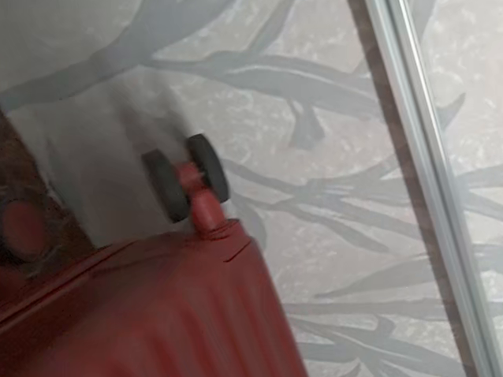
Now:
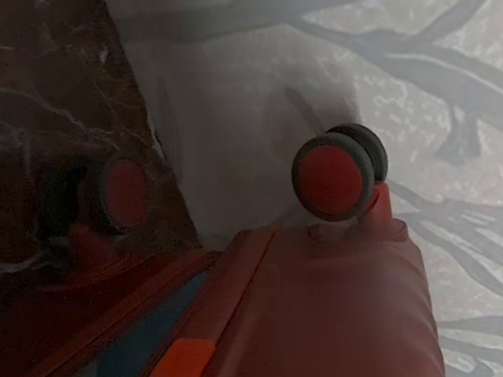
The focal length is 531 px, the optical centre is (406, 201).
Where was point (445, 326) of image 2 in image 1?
[342, 293]
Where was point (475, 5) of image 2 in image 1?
[283, 16]
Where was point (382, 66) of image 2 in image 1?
[227, 82]
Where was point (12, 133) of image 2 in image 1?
out of view
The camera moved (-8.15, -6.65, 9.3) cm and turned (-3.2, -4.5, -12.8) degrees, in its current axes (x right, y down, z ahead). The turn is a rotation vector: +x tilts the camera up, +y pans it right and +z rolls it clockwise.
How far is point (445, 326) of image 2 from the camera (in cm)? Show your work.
In image 1: (342, 293)
Lens distortion: small, but non-square pixels can throw off triangulation
Estimated depth ≈ 54.2 cm
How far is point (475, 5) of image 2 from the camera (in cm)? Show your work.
In image 1: (283, 16)
Lens distortion: small, but non-square pixels can throw off triangulation
Estimated depth ≈ 37.3 cm
